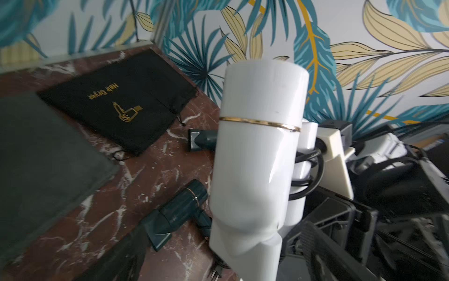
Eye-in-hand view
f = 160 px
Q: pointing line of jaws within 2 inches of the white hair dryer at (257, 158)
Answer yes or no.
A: yes
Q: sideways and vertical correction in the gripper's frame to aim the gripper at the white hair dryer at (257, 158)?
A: right by 0.8 inches, up by 1.3 inches
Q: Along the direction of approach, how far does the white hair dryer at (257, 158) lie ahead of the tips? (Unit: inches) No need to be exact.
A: roughly 1 inch
